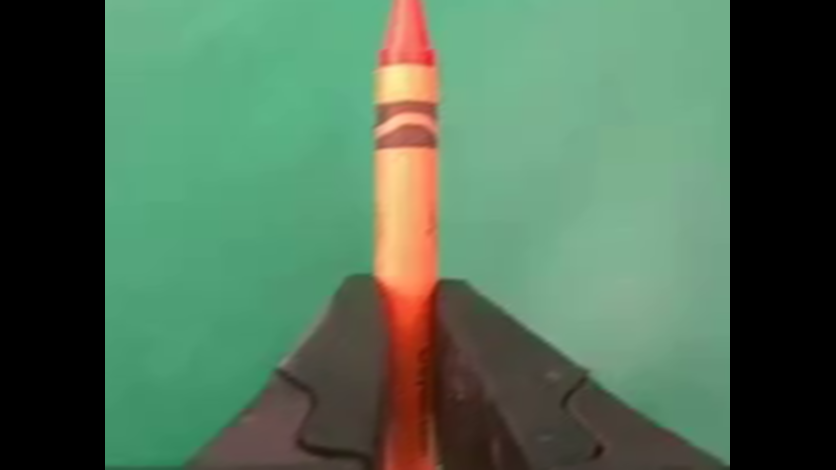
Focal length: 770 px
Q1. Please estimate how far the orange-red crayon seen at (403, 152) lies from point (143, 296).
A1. That's roughly 2.7in.

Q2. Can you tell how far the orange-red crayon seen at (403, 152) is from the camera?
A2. I'd say 4.0in.

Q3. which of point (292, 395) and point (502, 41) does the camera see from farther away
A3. The more distant is point (502, 41).

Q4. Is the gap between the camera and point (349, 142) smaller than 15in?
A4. yep

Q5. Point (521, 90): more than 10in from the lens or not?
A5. nope

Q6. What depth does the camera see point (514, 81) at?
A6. Point (514, 81) sits about 6.1in away.

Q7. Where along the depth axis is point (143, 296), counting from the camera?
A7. The camera is 5.6in from point (143, 296).

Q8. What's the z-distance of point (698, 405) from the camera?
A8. Roughly 5.9in from the viewpoint.

